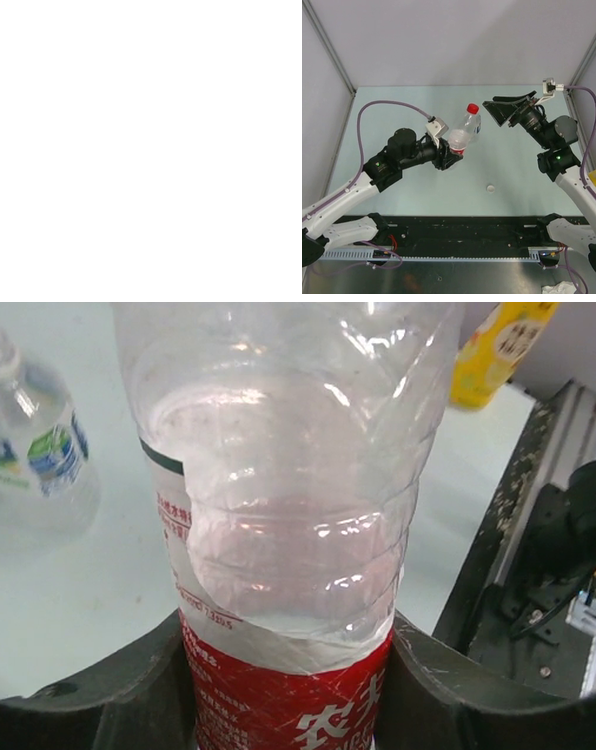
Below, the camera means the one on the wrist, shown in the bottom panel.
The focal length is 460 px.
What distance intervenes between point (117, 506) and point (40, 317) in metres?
0.268

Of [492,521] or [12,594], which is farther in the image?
[492,521]

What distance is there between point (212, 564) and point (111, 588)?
37.2cm

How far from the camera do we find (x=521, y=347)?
521mm

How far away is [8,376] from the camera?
28.0cm

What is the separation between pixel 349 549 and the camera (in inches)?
2.77

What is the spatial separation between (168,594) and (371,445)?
377 millimetres

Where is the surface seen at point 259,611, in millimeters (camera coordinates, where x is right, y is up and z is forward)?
(-6, -14, 72)

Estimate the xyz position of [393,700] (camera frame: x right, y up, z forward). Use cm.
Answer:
(2.1, -3.8, 9.9)

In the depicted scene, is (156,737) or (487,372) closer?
(156,737)

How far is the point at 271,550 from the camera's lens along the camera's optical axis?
0.224ft

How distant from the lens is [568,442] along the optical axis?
61.7 cm

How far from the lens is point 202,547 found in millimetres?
69

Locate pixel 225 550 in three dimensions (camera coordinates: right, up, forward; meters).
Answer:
(-0.011, -0.004, 0.069)

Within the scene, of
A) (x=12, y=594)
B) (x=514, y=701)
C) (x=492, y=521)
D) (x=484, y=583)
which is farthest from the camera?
(x=492, y=521)

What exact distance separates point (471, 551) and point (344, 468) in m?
0.481

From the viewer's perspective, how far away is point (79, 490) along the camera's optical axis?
1.233ft

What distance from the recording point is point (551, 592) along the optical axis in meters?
0.478

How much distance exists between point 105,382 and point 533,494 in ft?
1.683

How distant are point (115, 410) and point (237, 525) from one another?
481mm

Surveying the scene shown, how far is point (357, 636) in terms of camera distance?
0.261 ft

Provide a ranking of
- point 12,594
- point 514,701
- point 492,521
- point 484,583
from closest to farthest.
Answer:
point 514,701
point 12,594
point 484,583
point 492,521
